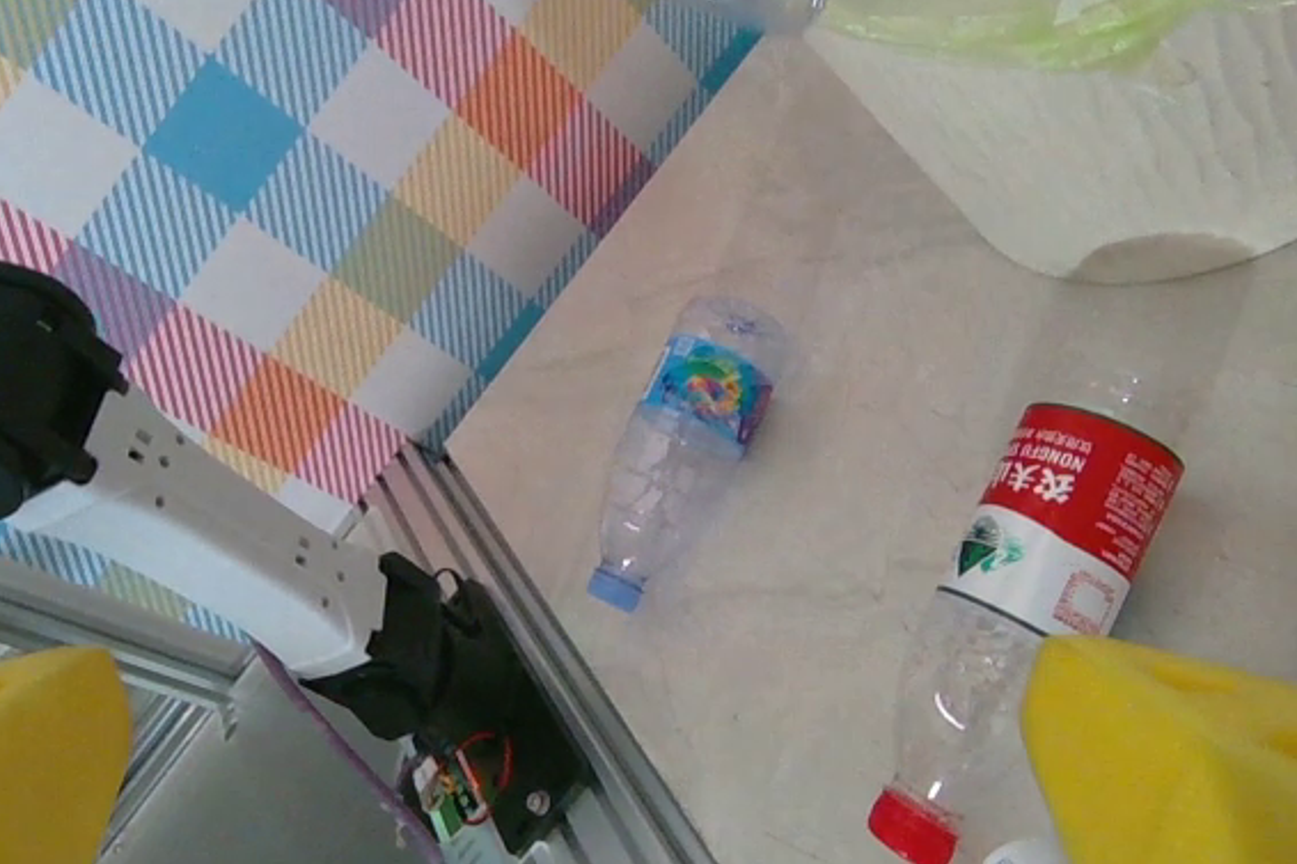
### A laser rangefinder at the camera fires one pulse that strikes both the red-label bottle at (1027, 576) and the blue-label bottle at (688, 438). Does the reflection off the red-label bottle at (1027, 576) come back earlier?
yes

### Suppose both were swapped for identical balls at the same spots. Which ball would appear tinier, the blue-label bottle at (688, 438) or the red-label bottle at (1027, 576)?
the blue-label bottle

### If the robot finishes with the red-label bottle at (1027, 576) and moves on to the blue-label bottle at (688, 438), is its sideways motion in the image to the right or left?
left

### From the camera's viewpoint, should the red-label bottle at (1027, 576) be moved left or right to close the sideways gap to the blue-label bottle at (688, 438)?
left

